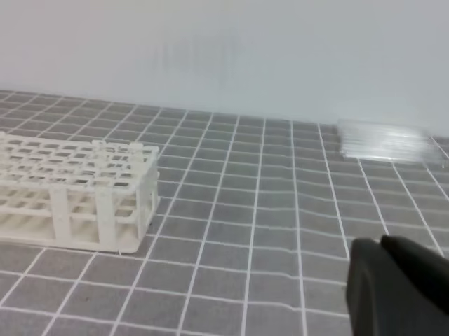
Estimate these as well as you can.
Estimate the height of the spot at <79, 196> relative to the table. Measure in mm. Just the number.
51
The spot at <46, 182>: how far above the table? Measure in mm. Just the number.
64
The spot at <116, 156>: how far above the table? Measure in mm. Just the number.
60
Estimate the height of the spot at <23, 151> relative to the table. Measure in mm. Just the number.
55
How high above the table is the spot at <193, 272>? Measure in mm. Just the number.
0
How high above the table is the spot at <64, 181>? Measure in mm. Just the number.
62
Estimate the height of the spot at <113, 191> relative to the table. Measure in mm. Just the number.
64
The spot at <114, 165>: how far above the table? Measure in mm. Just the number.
60
